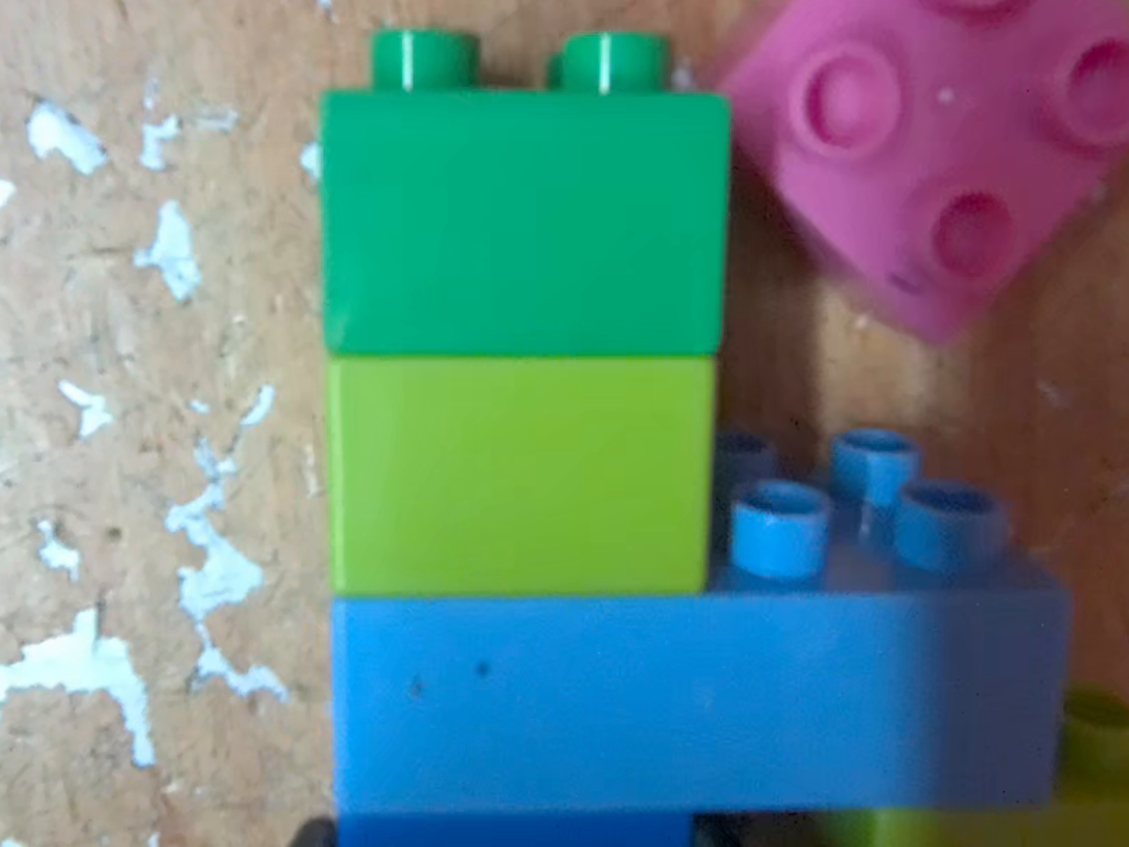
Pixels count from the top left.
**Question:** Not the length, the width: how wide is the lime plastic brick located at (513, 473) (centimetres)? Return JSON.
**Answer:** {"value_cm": 1.8}

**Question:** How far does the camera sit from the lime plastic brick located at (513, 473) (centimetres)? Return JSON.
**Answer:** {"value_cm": 7.7}

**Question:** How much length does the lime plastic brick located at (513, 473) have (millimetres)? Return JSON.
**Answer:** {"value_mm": 31}

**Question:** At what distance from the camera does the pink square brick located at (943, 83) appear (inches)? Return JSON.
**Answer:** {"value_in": 3.4}

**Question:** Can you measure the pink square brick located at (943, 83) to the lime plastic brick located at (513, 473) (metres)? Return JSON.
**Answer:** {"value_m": 0.051}

